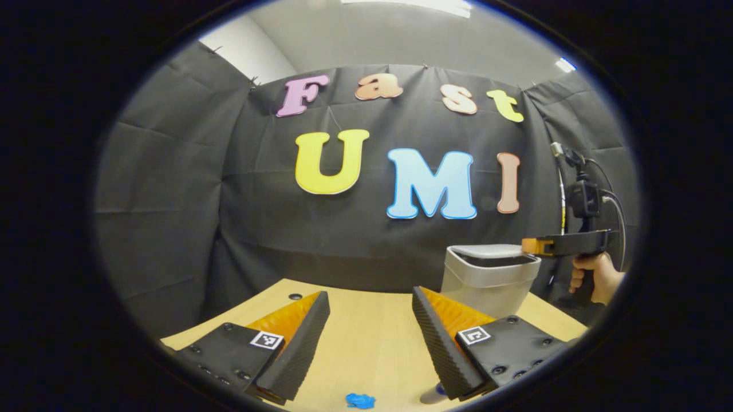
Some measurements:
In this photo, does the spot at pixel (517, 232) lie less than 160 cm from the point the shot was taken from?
yep
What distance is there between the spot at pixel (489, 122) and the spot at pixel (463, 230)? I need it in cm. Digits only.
66.8
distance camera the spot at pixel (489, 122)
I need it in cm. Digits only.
68.7
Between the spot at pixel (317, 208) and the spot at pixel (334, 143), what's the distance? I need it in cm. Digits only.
35.8
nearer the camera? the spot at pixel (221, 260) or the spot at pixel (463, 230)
spot at pixel (463, 230)
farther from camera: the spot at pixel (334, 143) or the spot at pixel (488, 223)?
spot at pixel (334, 143)
